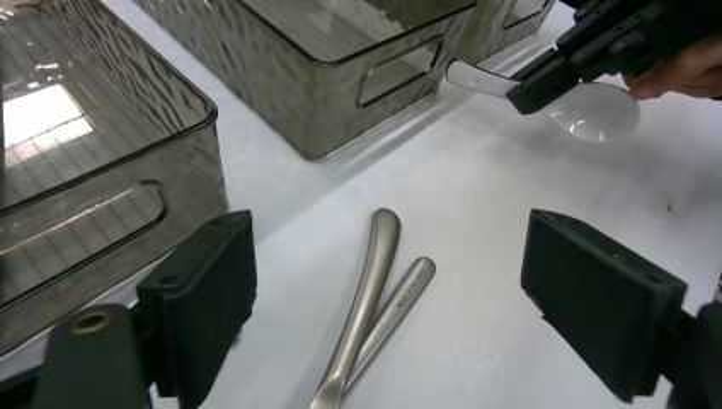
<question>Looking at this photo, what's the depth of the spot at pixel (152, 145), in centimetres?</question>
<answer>14.1 centimetres</answer>
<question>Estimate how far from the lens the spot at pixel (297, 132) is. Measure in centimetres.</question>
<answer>23.8 centimetres</answer>
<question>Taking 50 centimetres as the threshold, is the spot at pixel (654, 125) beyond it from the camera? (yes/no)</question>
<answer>No</answer>
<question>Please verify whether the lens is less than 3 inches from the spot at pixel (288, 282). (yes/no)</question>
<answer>No</answer>
